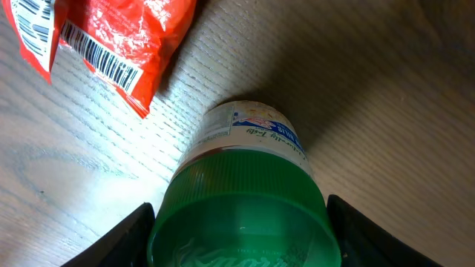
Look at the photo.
Input: A gripper sweeps horizontally across the image from the left edge to the right edge. Which does it pass first, the green-lidded jar at (266, 193) or the barcode at (121, 71)?
Output: the barcode
Input: Would a left-to-right scan of this photo reach the green-lidded jar at (266, 193) before the barcode at (121, 71)?
Output: no
Input: Would the green-lidded jar at (266, 193) need a longer hook than the barcode at (121, 71) to pull it in to the camera?
Output: no
